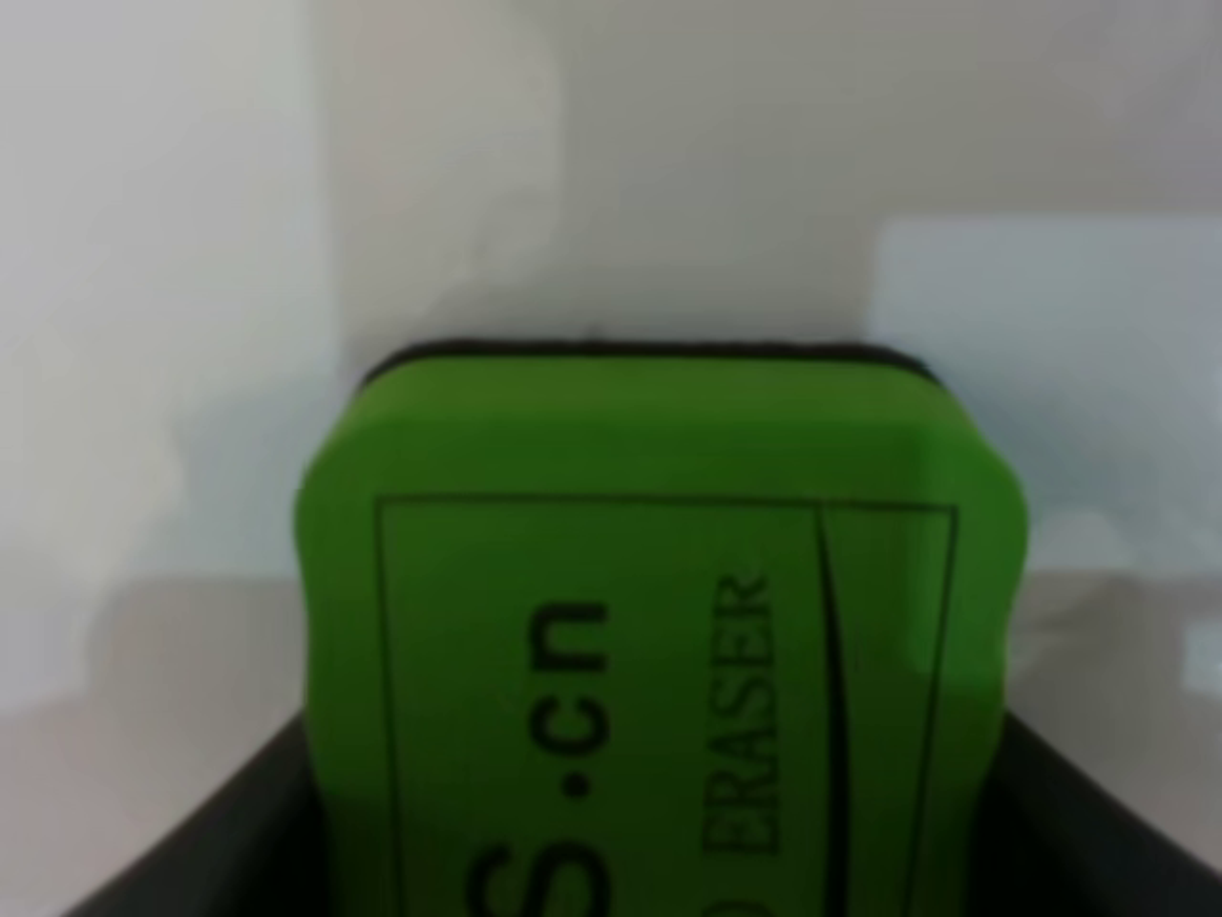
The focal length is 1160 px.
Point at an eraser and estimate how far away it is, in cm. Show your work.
Position in the image: (659, 648)
Endpoints: (310, 630), (1005, 630)
Size in pixels = 1005 - 310 = 695 px
Real size ≈ 5.5 cm
Distance from the camera = focal length * real size / size in pixels = 1160 * 5.5 / 695 = 9.2 cm
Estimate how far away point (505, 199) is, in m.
0.106
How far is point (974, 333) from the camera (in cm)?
11.2
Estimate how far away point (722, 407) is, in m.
0.090
